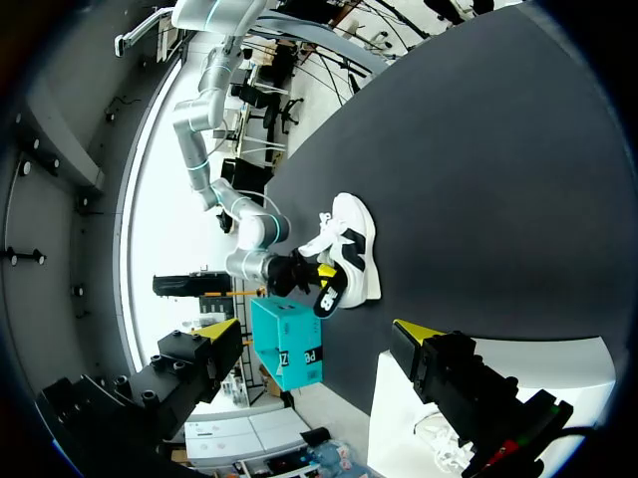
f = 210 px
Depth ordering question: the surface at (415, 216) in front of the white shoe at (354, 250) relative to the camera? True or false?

true

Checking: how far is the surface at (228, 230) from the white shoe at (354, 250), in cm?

286.8 cm

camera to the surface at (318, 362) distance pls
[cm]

67.0 cm

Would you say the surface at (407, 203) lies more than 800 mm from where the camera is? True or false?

false

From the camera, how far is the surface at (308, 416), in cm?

232.7 cm

